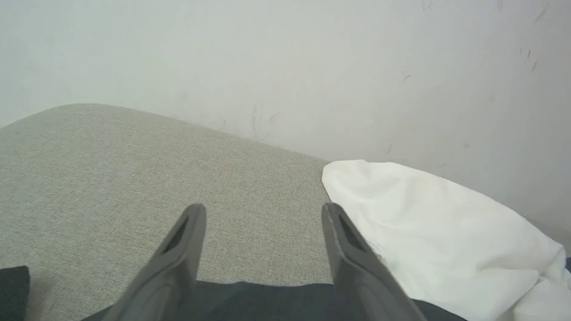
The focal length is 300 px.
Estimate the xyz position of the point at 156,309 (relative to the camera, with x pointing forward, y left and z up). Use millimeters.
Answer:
(63, 29, -33)

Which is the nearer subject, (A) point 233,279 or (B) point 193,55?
(A) point 233,279

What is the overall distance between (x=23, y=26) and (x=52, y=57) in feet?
0.234

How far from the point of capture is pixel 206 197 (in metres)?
0.282

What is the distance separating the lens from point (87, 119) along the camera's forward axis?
0.391 metres

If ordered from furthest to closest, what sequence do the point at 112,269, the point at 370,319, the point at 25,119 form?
the point at 25,119 > the point at 112,269 > the point at 370,319

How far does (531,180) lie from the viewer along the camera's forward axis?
56.1 centimetres

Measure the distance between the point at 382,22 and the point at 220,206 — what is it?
15.03 inches

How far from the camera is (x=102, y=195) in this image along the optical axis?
0.838ft

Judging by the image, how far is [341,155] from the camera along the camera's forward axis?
0.588m

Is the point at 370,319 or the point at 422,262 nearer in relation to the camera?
the point at 370,319

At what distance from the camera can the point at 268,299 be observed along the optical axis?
0.192 metres

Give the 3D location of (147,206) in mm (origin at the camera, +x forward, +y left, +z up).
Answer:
(254, 122, -40)

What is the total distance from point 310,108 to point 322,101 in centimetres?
2.6

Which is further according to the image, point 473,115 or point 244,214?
point 473,115

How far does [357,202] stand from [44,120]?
0.407 metres

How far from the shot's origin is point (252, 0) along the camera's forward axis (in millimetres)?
472

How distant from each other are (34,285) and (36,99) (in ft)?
2.054

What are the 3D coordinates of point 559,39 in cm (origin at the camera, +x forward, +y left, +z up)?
(44.0, -40.8, 18.1)

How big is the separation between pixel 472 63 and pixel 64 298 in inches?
22.83

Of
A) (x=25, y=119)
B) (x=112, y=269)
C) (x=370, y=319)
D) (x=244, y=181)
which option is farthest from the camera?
(x=25, y=119)

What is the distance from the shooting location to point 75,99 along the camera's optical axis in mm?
605

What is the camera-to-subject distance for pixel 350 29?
1.557 feet
